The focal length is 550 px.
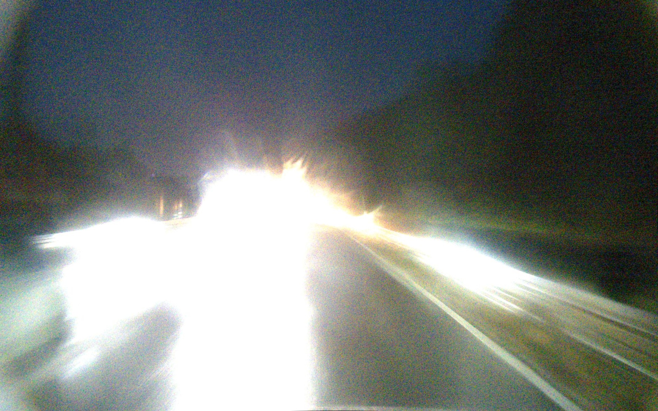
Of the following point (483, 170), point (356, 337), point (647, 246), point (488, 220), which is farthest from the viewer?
point (483, 170)

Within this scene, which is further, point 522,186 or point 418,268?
point 522,186

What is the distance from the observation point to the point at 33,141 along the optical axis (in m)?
12.6

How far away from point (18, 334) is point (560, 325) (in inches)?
216

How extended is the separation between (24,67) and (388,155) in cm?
5006

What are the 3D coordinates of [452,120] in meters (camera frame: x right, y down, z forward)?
(6.48, -4.27, 30.40)

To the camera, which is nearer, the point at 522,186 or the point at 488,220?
the point at 488,220

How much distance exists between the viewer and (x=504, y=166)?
74.8ft

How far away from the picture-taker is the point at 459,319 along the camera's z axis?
7538mm

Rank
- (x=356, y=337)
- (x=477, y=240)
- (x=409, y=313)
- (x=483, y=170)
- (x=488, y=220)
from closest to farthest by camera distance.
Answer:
1. (x=356, y=337)
2. (x=409, y=313)
3. (x=477, y=240)
4. (x=488, y=220)
5. (x=483, y=170)

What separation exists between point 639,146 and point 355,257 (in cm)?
806

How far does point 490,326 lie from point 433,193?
2462 cm

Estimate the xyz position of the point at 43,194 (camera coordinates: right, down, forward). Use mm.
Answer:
(-6891, -170, 13107)

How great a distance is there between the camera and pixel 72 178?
575 inches

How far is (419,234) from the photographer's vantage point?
21489 millimetres

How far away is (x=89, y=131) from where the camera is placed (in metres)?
16.3

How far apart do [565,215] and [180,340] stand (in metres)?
10.6

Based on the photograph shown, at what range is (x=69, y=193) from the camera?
14.1 metres

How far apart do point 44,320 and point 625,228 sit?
9.94 m

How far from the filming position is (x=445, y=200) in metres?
26.9

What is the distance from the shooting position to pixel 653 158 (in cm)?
1296

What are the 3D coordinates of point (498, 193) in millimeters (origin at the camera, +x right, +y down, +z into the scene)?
(6071, -300, 20424)

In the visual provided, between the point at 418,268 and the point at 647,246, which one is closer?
the point at 647,246
